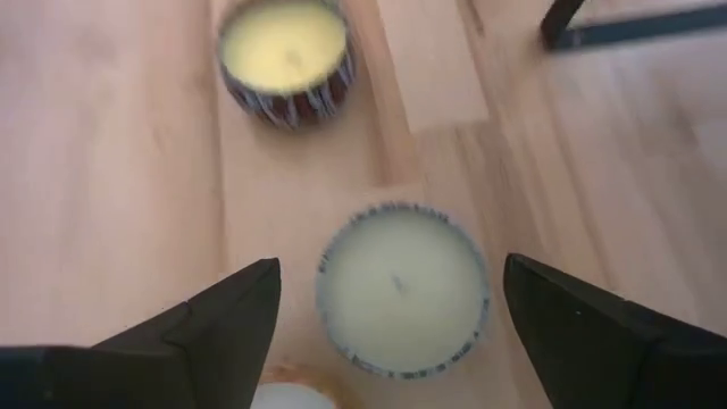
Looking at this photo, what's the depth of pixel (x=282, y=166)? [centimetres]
approx. 17.8 centimetres
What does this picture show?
A gripper's two fingers are on either side of a round, pale candle-like object, with a yellowish one in a dark patterned container behind it and part of another round item near the bottom edge.
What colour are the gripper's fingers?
The gripper's fingers are black.
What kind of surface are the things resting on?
A light wooden surface
